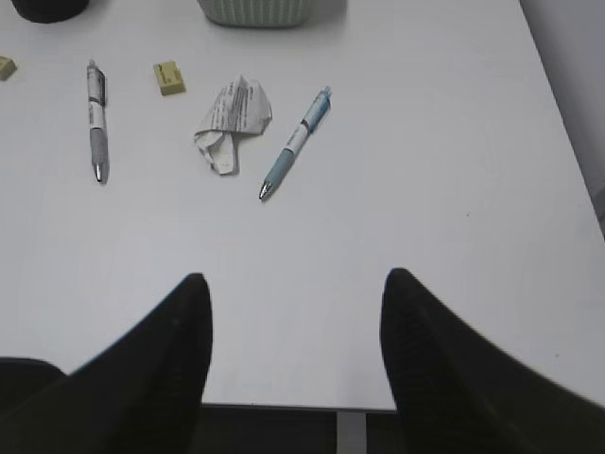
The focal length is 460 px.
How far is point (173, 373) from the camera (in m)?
0.088
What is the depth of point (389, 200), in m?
0.398
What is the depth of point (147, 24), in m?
0.496
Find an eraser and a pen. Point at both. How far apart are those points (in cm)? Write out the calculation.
Eraser: pixel (168, 78), depth ≈ 44.4 cm
Pen: pixel (319, 108), depth ≈ 43.8 cm
Gap in the image plane ≈ 14.7 cm
Depth gap = 44.4 - 43.8 = 0.6 cm
Straight-line distance = sqrt(gap in the image plane^2 + depth gap^2) = sqrt(14.7^2 + 0.6^2) = 14.7 cm
